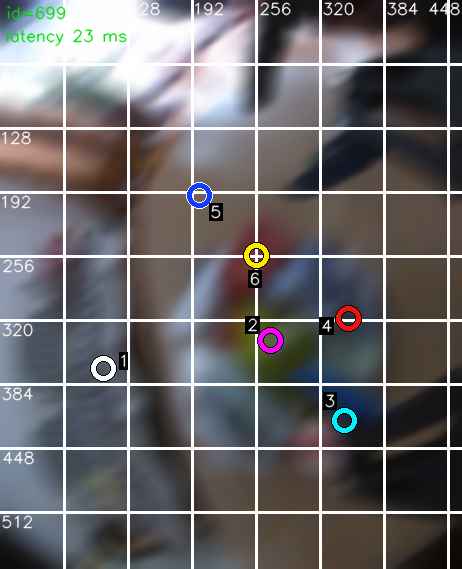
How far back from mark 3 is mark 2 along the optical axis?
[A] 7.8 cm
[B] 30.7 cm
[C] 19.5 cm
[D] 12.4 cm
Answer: [D]
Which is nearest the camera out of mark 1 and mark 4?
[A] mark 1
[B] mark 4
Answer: [B]
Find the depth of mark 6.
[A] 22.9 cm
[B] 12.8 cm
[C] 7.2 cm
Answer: [A]
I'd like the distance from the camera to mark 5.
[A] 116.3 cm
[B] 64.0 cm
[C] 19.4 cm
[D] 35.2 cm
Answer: [D]
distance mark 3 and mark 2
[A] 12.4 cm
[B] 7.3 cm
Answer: [A]
